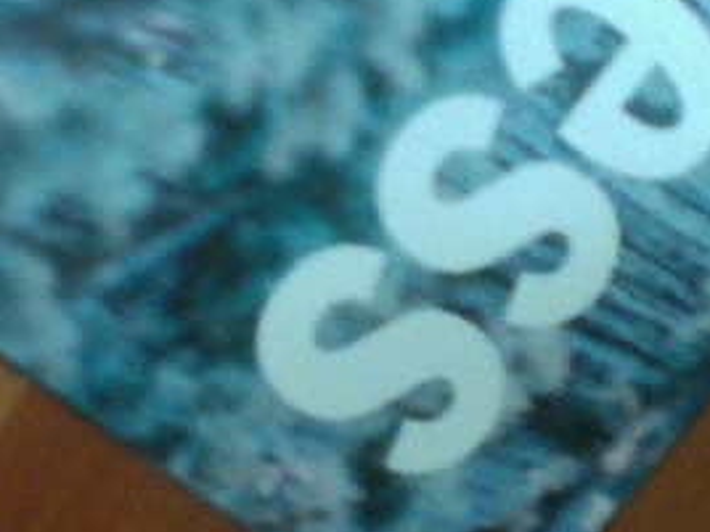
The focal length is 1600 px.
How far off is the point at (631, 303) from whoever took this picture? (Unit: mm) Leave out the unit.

147

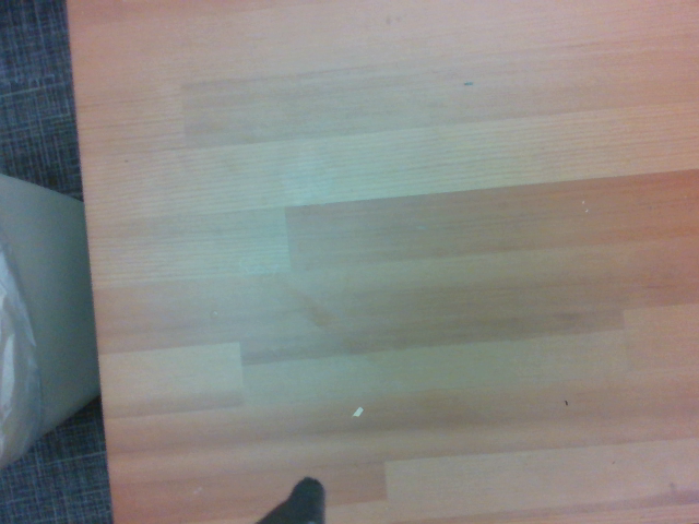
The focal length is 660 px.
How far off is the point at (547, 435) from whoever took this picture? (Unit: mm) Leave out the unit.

429

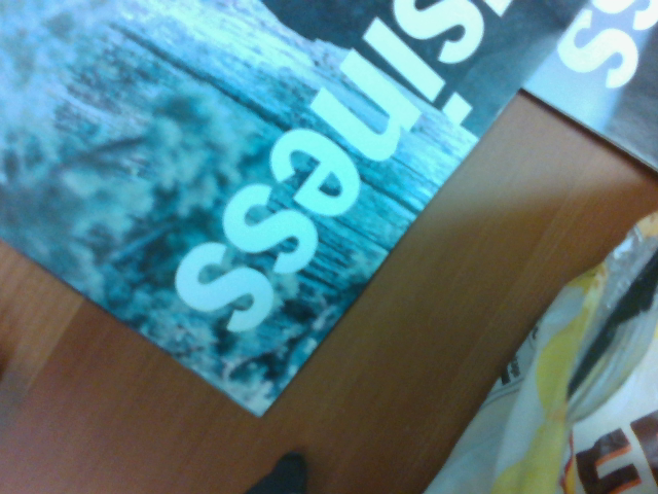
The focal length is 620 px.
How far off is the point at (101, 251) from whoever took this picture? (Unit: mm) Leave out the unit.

138

